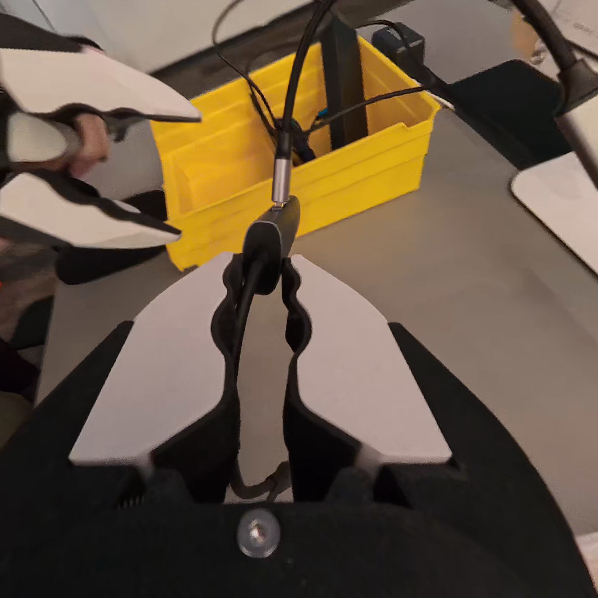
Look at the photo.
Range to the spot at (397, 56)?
The spot at (397, 56) sits 18.9 in from the camera.
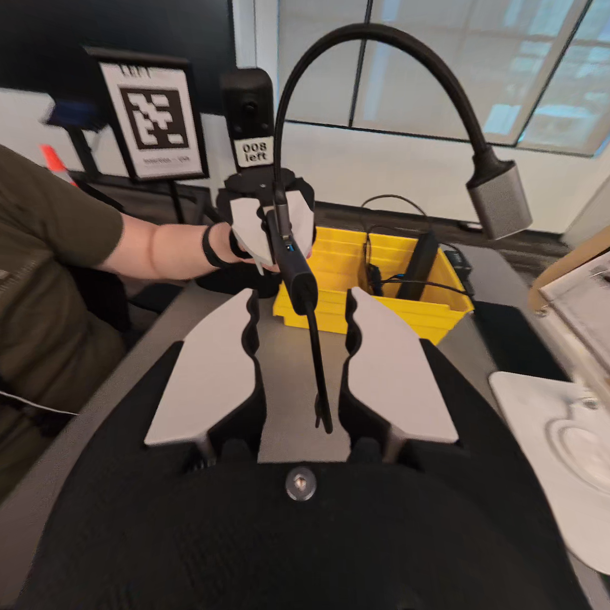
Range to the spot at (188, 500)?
The spot at (188, 500) sits 1.9 in from the camera.
